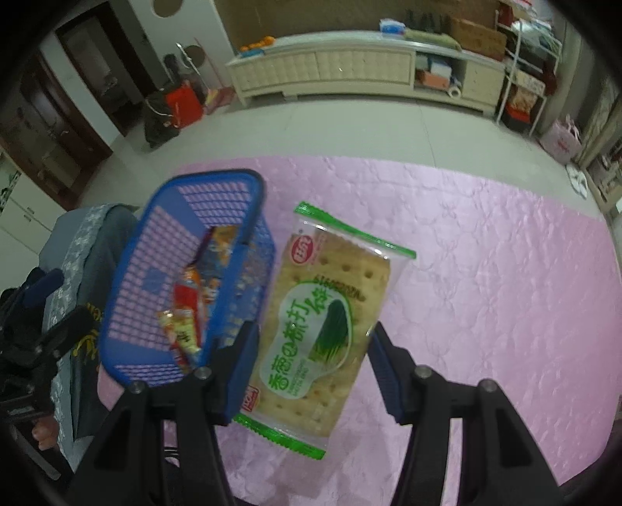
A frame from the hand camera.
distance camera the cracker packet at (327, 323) 10.8 cm.
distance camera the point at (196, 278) 29.6 cm.
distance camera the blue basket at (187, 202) 32.2 cm.
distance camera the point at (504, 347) 24.0 cm.
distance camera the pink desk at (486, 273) 28.7 cm.
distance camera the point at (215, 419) 6.1 cm.
